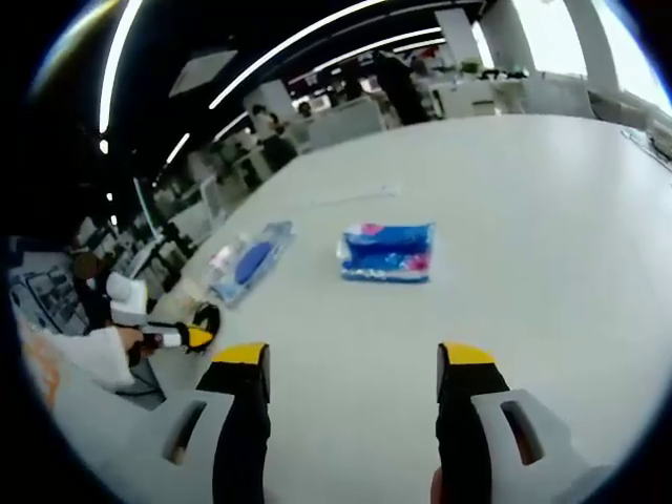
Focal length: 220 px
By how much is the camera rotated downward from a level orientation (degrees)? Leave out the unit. 35
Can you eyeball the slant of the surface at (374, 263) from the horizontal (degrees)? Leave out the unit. 11
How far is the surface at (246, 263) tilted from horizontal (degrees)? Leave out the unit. 6
